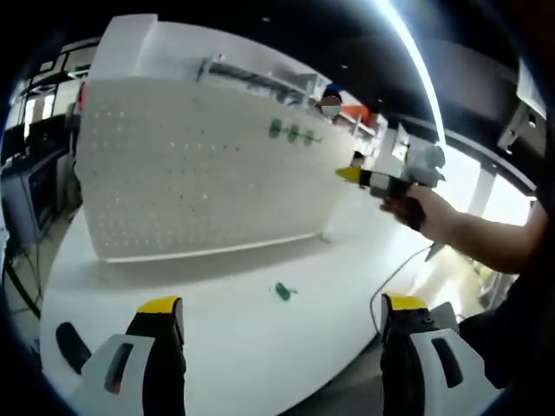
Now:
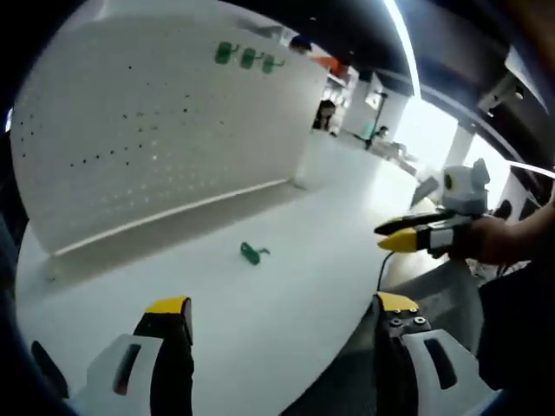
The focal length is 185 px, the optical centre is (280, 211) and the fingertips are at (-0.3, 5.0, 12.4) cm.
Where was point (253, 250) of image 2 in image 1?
[286, 289]
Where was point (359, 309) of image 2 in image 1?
[360, 343]
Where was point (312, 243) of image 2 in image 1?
[332, 289]
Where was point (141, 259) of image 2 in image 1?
[188, 285]
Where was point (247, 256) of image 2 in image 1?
[280, 293]
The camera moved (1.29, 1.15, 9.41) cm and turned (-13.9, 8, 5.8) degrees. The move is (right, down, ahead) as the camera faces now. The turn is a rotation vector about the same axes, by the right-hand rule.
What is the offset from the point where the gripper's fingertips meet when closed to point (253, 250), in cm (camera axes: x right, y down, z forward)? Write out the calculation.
In image 1: (286, 289)
Lens distortion: small
Corrected for the turn = (286, 289) rotated by (13.9, -8, -5.8) degrees = (266, 241)
Disparity in x = 266 - 253 = 13 px
Pixels from centre = 266 - 280 = -14 px
Depth = (focal length * move right - pixels from centre * move ahead) / disparity = (185 * 1.29 - (-14) * 9.41) / 13 = (238.65 - (-131.74)) / 13 = 370.39 / 13 = 28.5 cm
Right of the camera ~ -4.2 cm
Down from the camera ~ 6.2 cm
From the fingertips = (right, down, depth) - fingertips = (-4.2, 6.2, 28.5) - (-0.3, 5.0, 12.4) = (-3.9, 1.2, 16.1) cm
Would the fingertips close on that exact spot? no
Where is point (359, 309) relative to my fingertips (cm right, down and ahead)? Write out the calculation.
In image 1: (360, 343)
Lens distortion: too large to triangulate
Depth ~ 26.0 cm
Right of the camera ~ 13.4 cm
Down from the camera ~ 16.7 cm
From the fingertips = (right, down, depth) - fingertips = (13.4, 16.7, 26.0) - (-0.3, 5.0, 12.4) = (13.7, 11.7, 13.6) cm
Would the fingertips close on that exact spot? no
